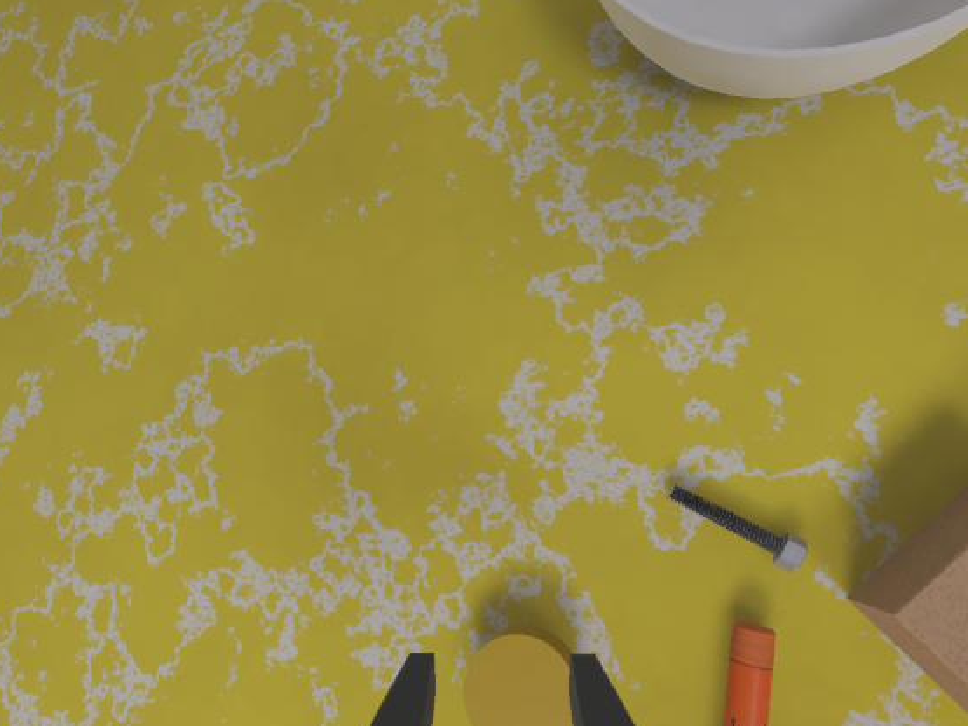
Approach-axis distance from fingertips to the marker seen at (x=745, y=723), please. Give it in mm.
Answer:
47 mm
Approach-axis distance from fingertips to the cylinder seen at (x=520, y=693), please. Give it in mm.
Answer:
60 mm
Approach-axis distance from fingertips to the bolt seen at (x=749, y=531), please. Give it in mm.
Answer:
86 mm
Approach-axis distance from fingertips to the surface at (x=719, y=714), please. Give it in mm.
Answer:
59 mm
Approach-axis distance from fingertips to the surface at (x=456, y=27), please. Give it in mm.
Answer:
263 mm
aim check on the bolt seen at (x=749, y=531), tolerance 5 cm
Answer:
no
